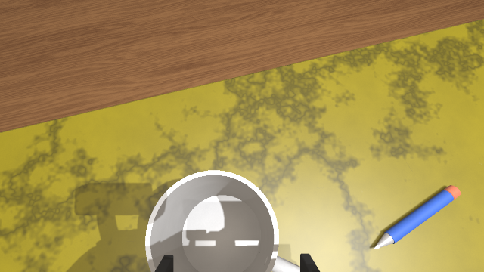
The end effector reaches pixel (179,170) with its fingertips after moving 60 millimeters left, 31 millimeters up and 159 millimeters forward.
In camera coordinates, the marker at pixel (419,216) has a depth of 279 millimeters.
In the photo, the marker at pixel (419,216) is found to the right of the gripper.
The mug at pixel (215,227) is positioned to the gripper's left.
